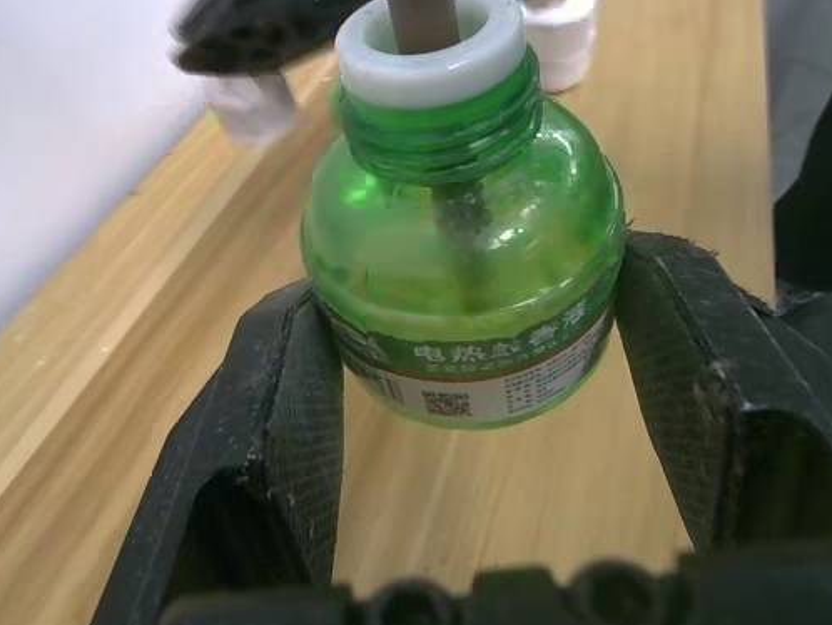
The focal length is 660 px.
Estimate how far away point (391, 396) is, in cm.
9.0
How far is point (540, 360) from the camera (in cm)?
8.3
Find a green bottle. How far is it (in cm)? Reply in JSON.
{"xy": [461, 231], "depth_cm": 7.7}
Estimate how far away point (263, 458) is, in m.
0.063
